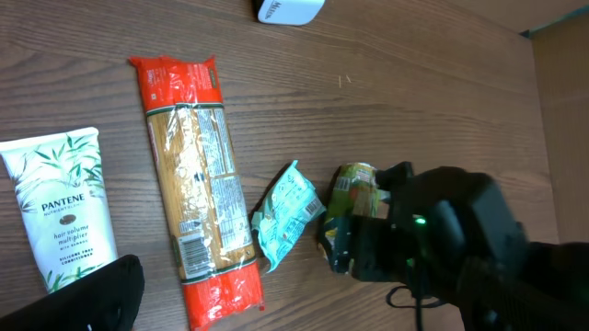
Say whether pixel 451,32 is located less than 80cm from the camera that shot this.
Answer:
Yes.
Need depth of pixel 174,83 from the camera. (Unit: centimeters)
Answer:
About 31.5cm.
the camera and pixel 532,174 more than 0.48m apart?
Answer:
Yes.
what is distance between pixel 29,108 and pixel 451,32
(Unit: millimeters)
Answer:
Somewhere around 730mm.
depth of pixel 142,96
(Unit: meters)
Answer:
0.320m from the camera.
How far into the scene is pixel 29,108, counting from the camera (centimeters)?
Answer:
Depth: 28.0cm.
